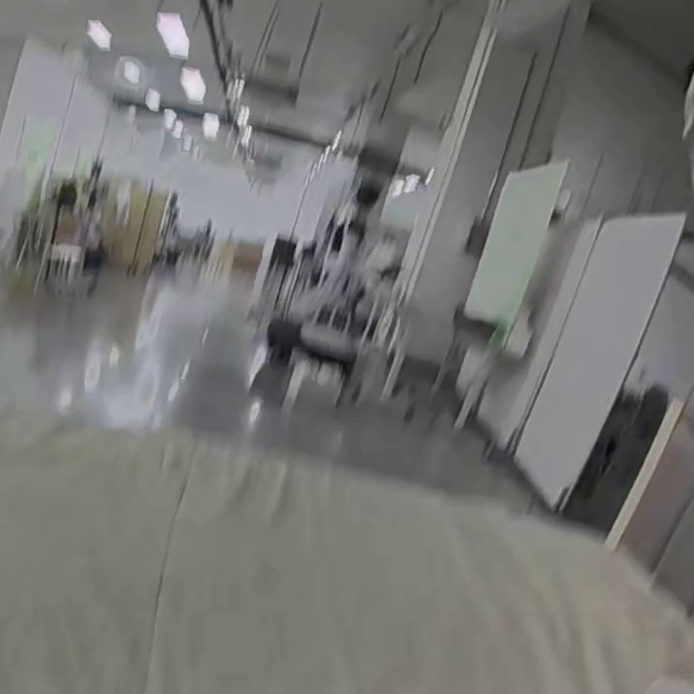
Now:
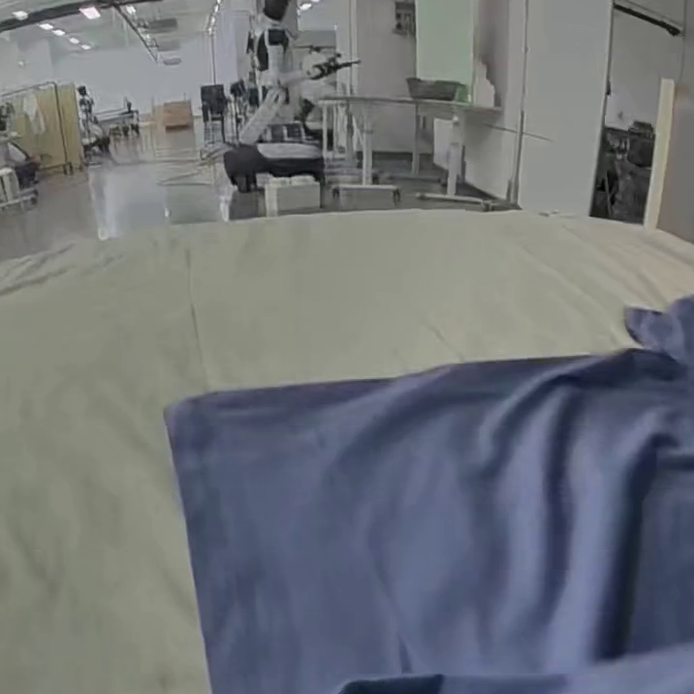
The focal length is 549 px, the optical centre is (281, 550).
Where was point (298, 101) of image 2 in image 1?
[355, 287]
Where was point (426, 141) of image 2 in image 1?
[455, 364]
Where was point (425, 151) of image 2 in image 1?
[451, 372]
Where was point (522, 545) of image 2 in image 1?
out of view
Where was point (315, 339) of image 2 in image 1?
[250, 650]
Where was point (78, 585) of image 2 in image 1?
out of view
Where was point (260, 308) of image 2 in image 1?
[219, 592]
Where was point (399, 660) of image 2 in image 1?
out of view
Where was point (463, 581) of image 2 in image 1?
out of view
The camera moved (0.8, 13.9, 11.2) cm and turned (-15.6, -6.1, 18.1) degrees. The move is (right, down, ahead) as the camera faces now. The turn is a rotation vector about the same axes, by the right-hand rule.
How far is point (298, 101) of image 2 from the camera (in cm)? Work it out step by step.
In image 1: (355, 287)
Lens distortion: too large to triangulate
Estimated depth ~ 302.6 cm
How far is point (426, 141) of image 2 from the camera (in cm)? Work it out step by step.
In image 1: (455, 364)
Lens distortion: too large to triangulate
Estimated depth ~ 376.0 cm
